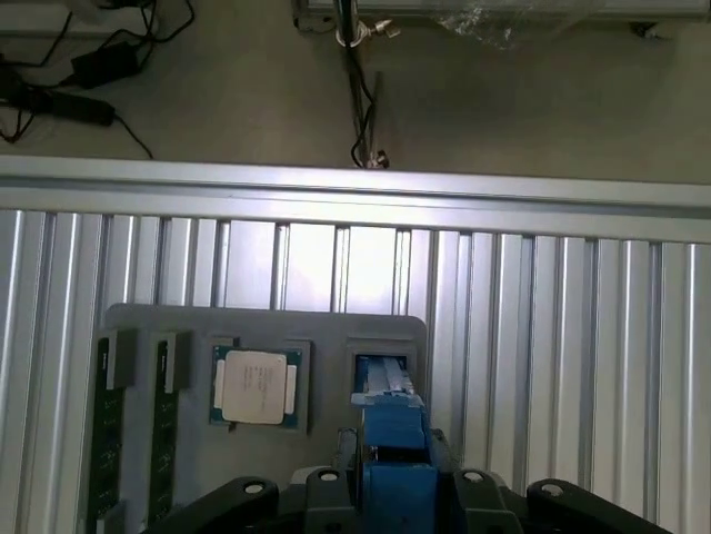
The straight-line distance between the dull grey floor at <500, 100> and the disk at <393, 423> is 1177 millimeters.
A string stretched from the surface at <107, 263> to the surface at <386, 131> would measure 939 millimeters.
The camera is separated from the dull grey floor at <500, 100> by 1123 millimeters.
